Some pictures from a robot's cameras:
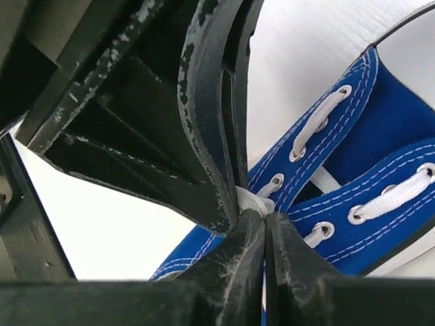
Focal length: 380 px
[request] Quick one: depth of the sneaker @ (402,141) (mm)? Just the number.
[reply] 148
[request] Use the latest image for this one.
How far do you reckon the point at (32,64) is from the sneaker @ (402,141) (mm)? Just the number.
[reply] 133
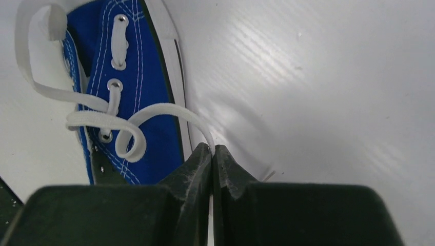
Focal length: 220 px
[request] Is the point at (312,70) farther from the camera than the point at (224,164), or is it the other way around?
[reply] point at (312,70)
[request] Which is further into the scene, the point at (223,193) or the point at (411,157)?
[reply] point at (411,157)
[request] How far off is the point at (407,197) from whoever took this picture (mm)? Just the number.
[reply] 157
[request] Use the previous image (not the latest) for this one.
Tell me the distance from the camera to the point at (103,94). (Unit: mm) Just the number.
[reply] 122
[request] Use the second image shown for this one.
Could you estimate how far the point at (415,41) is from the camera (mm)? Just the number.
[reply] 145
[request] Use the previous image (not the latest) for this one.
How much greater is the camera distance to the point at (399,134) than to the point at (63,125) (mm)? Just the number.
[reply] 33
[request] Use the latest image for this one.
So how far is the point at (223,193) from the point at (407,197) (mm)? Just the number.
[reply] 158
